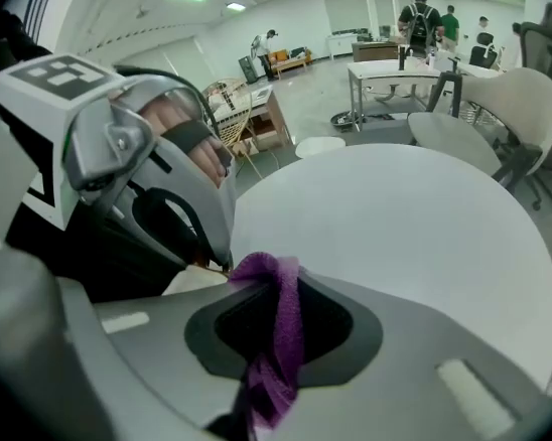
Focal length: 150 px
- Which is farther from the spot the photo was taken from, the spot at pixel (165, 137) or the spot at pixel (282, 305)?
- The spot at pixel (282, 305)
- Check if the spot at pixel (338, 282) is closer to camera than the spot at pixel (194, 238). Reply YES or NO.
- YES
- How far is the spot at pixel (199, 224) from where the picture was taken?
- 9.9 cm
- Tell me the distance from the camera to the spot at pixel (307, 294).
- 9.0 cm
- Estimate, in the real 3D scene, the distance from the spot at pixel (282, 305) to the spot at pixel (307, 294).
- 2.0 cm
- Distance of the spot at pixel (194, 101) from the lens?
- 10.6 cm
